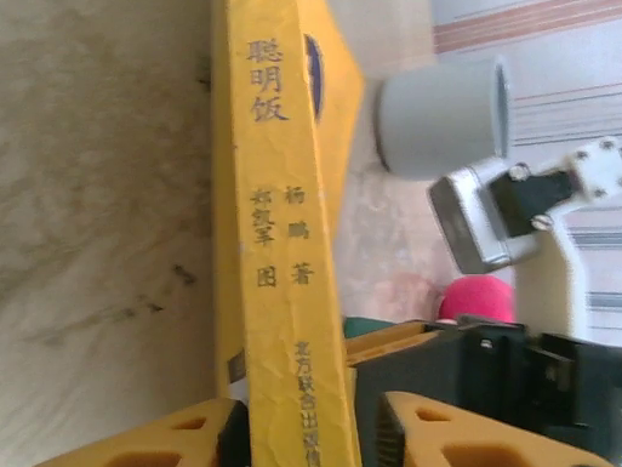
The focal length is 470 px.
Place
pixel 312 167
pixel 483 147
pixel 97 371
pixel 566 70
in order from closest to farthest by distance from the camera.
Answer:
pixel 312 167 < pixel 97 371 < pixel 483 147 < pixel 566 70

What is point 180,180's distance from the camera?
158 millimetres

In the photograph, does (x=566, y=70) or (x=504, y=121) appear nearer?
(x=504, y=121)

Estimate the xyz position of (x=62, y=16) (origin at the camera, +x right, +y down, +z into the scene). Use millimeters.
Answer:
(-65, -57, 122)

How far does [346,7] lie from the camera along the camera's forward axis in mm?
272

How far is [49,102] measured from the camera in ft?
0.389

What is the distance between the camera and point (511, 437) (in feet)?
0.228

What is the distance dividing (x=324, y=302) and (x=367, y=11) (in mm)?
279

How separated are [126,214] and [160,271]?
0.022m

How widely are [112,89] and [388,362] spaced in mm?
117

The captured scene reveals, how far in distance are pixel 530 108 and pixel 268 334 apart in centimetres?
49.2

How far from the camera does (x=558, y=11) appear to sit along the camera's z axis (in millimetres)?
442

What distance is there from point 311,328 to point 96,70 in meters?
0.105

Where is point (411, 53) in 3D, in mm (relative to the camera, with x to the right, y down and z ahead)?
(79, -142, 376)

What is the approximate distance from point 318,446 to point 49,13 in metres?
0.122

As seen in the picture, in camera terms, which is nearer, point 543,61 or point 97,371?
point 97,371

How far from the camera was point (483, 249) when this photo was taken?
0.175 m

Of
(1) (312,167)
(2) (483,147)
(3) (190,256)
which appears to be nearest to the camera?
(1) (312,167)

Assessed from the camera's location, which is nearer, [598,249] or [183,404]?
[183,404]

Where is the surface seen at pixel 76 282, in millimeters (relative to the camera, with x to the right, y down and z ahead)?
(-63, 13, 124)

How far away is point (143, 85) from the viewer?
0.145m

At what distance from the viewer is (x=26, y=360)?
0.368 feet

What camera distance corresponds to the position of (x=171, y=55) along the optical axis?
0.155 metres
